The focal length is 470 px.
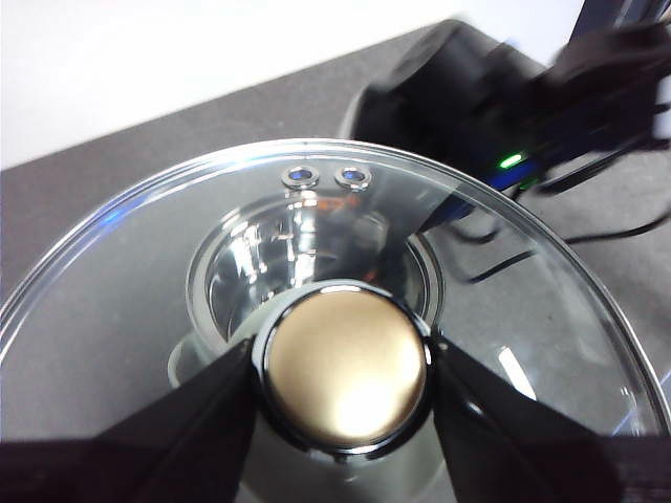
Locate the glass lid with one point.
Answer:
(137, 304)

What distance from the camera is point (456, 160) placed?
299mm

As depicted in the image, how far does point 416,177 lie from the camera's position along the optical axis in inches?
8.06

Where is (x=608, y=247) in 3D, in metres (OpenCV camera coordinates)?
(0.379, -0.006, 0.683)

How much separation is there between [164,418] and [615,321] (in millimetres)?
155

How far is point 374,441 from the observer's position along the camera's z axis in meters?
0.099

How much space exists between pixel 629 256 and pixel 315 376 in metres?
0.702

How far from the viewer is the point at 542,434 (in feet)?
0.260

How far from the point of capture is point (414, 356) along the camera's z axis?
0.359 feet

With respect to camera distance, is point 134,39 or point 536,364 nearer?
point 536,364

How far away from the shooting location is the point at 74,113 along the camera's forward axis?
2.311 ft

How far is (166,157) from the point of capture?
2.446ft

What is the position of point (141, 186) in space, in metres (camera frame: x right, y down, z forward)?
(-0.076, -0.025, 0.180)

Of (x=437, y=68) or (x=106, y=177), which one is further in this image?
(x=106, y=177)

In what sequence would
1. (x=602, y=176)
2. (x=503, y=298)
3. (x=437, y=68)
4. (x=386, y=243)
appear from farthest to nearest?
1. (x=602, y=176)
2. (x=503, y=298)
3. (x=437, y=68)
4. (x=386, y=243)

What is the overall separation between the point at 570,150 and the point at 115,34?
637 millimetres

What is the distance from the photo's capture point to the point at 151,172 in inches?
28.37

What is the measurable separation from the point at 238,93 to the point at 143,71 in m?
0.185
